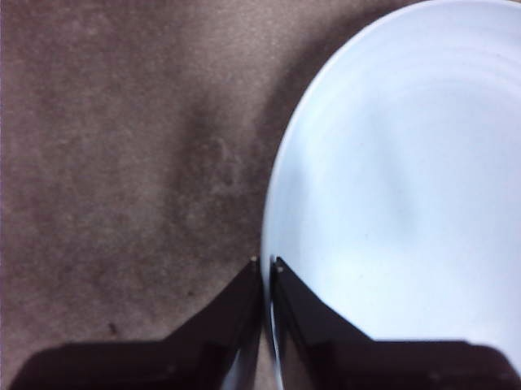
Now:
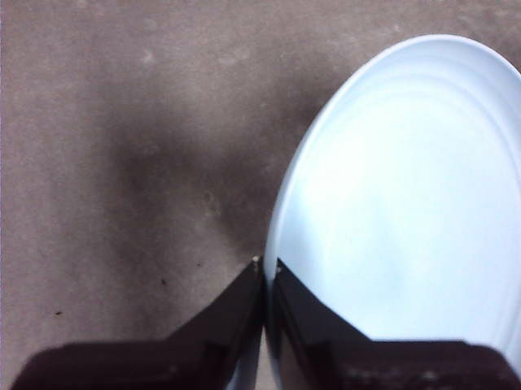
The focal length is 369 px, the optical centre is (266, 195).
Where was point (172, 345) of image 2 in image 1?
on the gripper
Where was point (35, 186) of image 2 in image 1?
out of view
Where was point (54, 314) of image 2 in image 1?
out of view
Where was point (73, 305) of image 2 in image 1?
out of view
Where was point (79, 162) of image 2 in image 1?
out of view
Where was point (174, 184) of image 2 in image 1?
[144, 111]
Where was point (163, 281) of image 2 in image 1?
[114, 324]
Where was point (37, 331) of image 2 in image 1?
out of view
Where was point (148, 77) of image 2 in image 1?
out of view
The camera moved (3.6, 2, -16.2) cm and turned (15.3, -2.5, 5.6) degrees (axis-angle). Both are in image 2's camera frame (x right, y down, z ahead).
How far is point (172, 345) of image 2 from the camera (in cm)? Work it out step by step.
In image 1: it moves with the camera, so can't triangulate
Depth: about 5.7 cm
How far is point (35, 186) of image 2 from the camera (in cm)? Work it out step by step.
In image 1: out of view, so can't triangulate
Depth: about 28.8 cm
